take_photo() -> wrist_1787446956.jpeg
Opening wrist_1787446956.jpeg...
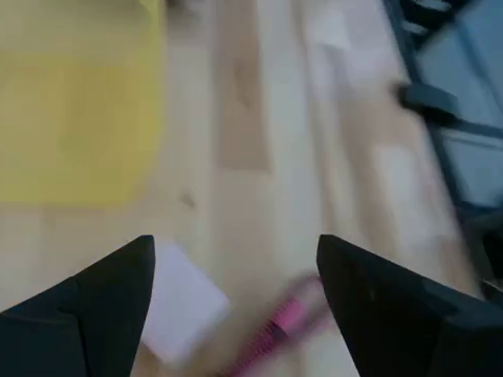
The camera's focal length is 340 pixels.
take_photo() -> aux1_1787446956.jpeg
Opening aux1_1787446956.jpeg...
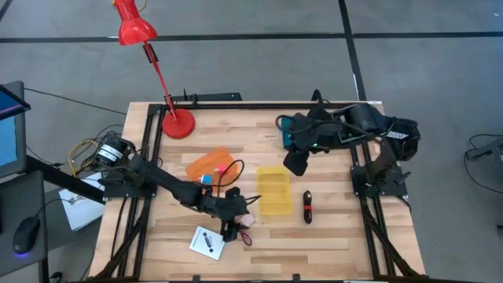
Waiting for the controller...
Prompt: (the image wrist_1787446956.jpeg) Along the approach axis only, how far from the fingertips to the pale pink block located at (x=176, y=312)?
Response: 3.9 centimetres

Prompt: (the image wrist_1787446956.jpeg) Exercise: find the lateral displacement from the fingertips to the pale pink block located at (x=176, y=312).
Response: left 2.6 centimetres

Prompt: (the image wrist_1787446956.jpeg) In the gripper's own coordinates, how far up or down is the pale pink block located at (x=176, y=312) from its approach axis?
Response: down 5.6 centimetres

